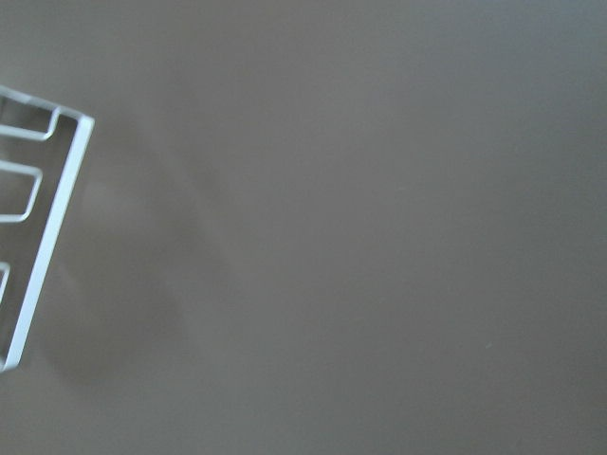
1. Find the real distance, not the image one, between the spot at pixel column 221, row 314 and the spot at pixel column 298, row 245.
Roughly 0.08 m.
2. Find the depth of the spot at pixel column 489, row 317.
About 0.29 m.
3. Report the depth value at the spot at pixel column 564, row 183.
Looks like 0.29 m.
